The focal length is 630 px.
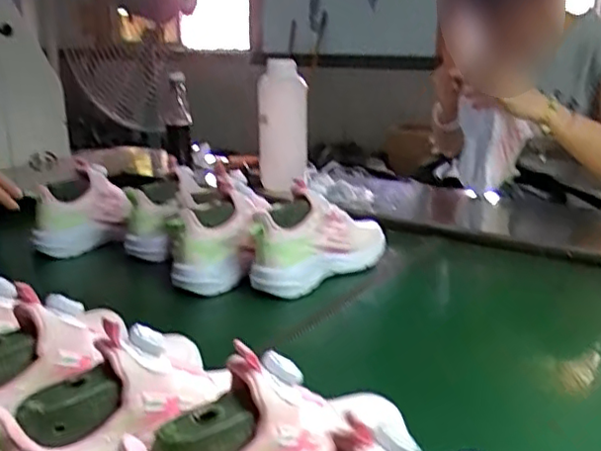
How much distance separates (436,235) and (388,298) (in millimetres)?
218

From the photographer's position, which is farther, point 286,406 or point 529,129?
point 529,129

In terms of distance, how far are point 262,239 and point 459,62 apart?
1.674ft

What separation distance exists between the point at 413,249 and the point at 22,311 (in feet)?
2.025

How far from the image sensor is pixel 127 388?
0.433 meters

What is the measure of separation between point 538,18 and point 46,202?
86.0 cm

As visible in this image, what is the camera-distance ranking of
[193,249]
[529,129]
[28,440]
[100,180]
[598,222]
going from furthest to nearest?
[598,222] > [529,129] > [100,180] > [193,249] > [28,440]

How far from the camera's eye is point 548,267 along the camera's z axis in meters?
0.933

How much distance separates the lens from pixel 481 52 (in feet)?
3.500

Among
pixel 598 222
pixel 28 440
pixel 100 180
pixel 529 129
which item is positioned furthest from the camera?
pixel 598 222

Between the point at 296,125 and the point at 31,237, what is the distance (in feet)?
1.697

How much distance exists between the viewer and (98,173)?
3.537 ft

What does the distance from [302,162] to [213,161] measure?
10.70 inches

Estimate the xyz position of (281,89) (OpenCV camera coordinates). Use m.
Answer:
(-0.037, -0.261, 1.213)

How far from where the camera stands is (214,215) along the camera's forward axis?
854 mm

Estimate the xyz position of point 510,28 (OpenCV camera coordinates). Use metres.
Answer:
(0.349, -0.327, 1.047)

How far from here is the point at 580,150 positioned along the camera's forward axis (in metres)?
1.061

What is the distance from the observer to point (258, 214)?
81.1 centimetres

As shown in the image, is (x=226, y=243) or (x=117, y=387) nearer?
(x=117, y=387)

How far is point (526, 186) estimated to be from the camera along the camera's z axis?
1.349 metres

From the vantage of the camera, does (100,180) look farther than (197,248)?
Yes

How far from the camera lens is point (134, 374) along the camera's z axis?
17.43 inches

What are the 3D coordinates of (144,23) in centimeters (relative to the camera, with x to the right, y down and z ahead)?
(-41.5, -53.9, 168.2)
